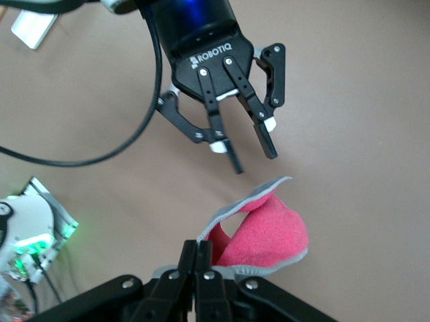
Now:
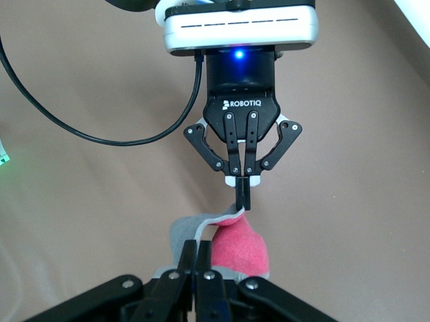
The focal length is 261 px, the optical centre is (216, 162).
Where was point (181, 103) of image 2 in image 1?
[197, 117]
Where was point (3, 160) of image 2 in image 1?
[73, 226]
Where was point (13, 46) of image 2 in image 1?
[47, 130]
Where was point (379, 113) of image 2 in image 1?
[393, 41]
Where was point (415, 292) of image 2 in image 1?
out of view
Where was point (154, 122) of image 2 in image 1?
[180, 144]
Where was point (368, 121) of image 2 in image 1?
[385, 54]
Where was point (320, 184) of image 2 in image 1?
[360, 137]
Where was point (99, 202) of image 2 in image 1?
[162, 233]
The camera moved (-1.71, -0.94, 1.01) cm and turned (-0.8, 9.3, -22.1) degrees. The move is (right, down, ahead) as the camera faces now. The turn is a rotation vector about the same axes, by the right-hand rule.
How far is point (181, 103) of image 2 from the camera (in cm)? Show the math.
Same point in image 1: (197, 117)
Lens distortion: small
Without the rotation = (197, 117) rotated by (0.8, -9.3, 22.1) degrees = (174, 100)
Parallax in x = 174 − 181 = -7 px, too small to triangulate
Depth ≈ 58.5 cm
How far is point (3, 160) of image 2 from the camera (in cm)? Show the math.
Same point in image 1: (73, 226)
Lens distortion: small
Without the rotation = (73, 226) rotated by (0.8, -9.3, 22.1) degrees = (-2, 156)
Parallax in x = -2 − 3 = -5 px, too small to triangulate
Depth ≈ 59.7 cm
